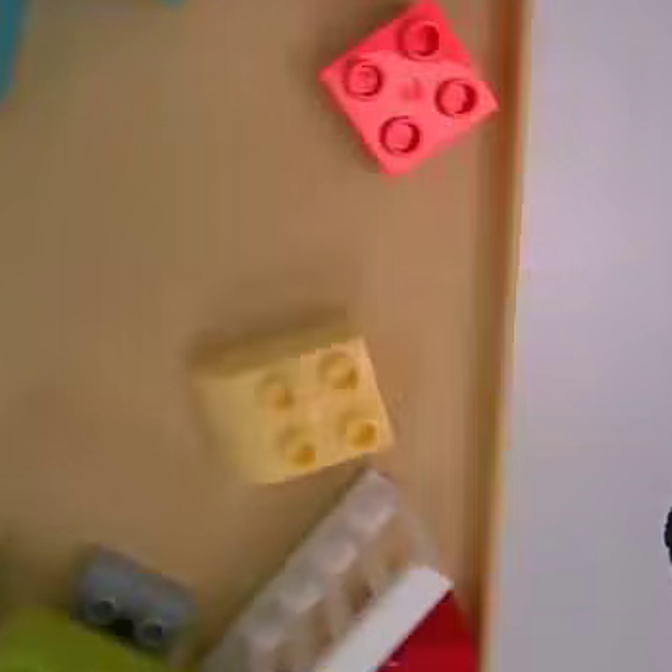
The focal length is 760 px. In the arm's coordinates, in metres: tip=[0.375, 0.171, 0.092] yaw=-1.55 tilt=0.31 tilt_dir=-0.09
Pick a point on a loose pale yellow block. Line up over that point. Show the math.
Loose pale yellow block: pixel (297, 403)
Going straight down, the gripper lands at: (289, 305)
Offset right in the image: about 0.002 m
Offset up in the image: about -0.022 m
Image right, in the arm's axes = (cos(yaw), sin(yaw)) = (cos(-1.55), sin(-1.55)) = (0.021, -1.000)
Image up, in the arm's axes = (-sin(yaw), cos(yaw)) = (1.000, 0.021)
Move = offset right * image right + offset up * image up = 0.002 * (0.021, -1.000) + (-0.022) * (1.000, 0.021) = (-0.022, -0.002) m
New position = tip + move = (0.375, 0.171) + (-0.022, -0.002) = (0.353, 0.169) m
Distance to move = sqrt((-0.022)^2 + (-0.002)^2) = 0.022 m
Lined up to begin with (within 0.02 m)? 0.022 >= 0.02, so no
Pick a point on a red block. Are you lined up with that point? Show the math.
Red block: pixel (413, 85)
Going straight down, the gripper lands at: (289, 305)
Offset right in the image: about 0.030 m
Offset up in the image: about 0.058 m
Image right, in the arm's axes = (cos(yaw), sin(yaw)) = (cos(-1.55), sin(-1.55)) = (0.021, -1.000)
Image up, in the arm's axes = (-sin(yaw), cos(yaw)) = (1.000, 0.021)
Move = offset right * image right + offset up * image up = 0.030 * (0.021, -1.000) + 0.058 * (1.000, 0.021) = (0.059, -0.029) m
New position = tip + move = (0.375, 0.171) + (0.059, -0.029) = (0.434, 0.142) m
Distance to move = sqrt(0.059^2 + (-0.029)^2) = 0.066 m
Lined up (within 0.02 m)? 0.066 >= 0.02, so no
